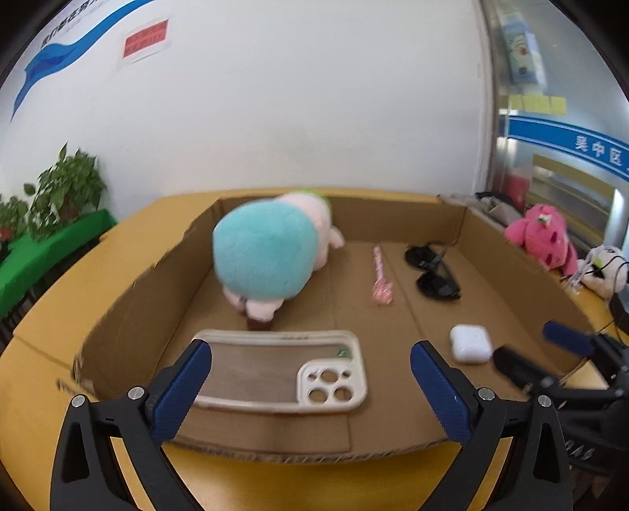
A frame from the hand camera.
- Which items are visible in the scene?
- A cardboard box, a plush toy, a phone case, sunglasses, a small white case, a slender pink item, other soft toys, potted plants and gripper jaws are visible.
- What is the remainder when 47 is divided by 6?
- The remainder is 5.
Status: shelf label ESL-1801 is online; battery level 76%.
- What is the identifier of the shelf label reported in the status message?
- ESL-1801
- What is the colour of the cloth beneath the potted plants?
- Green
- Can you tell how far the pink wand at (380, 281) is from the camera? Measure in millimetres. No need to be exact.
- 301 mm
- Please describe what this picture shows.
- A gripper's dark jaws are positioned before a shallow cardboard box on a yellowish table, with a plush toy and several small articles lying inside the box.
